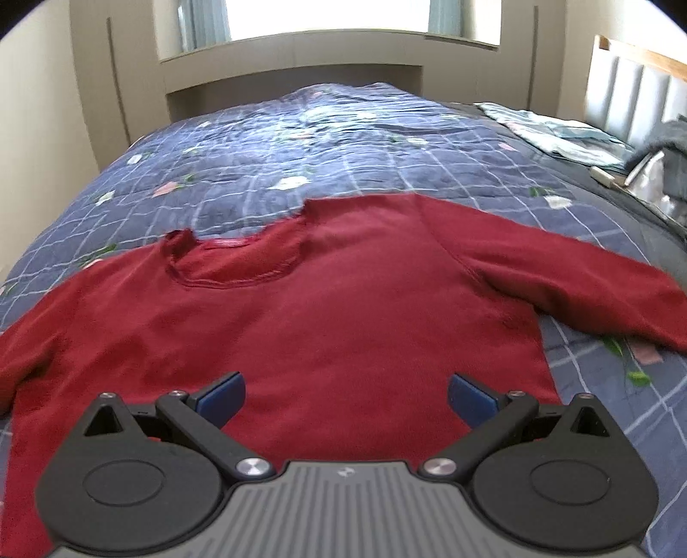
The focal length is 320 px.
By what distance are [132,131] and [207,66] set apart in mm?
544

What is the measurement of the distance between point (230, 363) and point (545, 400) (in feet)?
0.651

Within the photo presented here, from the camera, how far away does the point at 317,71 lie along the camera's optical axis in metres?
1.385

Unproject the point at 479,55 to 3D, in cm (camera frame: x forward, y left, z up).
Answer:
(129.3, -73.7, 136.7)

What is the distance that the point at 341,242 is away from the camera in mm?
276

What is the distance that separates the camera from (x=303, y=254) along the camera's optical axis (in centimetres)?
27.8

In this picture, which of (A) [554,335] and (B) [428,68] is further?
(B) [428,68]

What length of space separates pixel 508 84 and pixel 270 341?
6.727 feet

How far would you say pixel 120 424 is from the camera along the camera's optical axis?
6.6 centimetres

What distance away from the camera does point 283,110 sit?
829 millimetres

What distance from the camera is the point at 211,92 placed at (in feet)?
4.588

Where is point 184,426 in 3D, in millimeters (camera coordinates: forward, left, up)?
(73, 44, -34)

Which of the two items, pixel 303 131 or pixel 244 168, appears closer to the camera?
pixel 244 168

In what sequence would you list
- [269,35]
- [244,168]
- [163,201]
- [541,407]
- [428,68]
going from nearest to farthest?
[541,407]
[163,201]
[244,168]
[269,35]
[428,68]

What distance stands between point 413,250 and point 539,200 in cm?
23.4

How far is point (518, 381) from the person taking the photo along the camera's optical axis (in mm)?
164

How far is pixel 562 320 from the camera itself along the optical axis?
202 millimetres

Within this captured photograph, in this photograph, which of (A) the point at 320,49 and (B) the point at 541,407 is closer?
(B) the point at 541,407

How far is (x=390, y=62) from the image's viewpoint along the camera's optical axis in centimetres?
131.6

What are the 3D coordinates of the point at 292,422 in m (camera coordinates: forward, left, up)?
(0.160, 0.030, -0.066)

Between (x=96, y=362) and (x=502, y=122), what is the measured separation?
1.116 meters

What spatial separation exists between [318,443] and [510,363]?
0.121 metres

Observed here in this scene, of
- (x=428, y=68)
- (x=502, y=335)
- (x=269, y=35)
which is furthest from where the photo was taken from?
(x=428, y=68)
